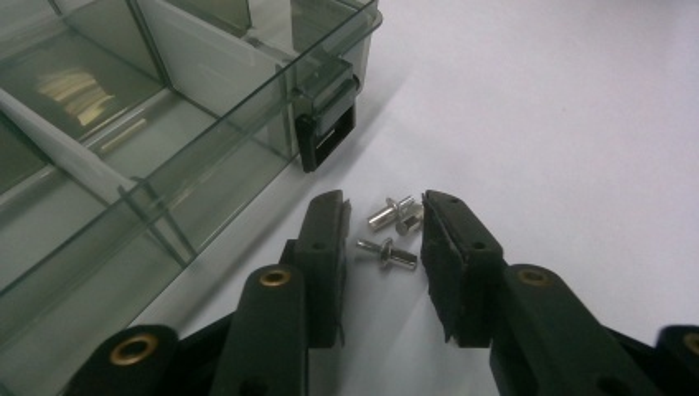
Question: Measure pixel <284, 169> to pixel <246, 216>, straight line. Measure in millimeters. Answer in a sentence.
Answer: Taking depth into account, pixel <284, 169> and pixel <246, 216> are 21 millimeters apart.

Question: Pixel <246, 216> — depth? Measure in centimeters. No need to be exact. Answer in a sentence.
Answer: Pixel <246, 216> lies at roughly 11 centimeters from the camera.

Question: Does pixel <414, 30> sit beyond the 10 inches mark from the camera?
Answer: No.

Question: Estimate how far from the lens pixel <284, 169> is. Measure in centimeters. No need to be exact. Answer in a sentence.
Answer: Along the camera's viewing axis, pixel <284, 169> is 12 centimeters out.

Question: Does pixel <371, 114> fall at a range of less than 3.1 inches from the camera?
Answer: No.

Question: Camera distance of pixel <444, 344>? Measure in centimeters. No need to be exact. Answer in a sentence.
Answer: Relative to the camera, pixel <444, 344> sits at a depth of 10 centimeters.

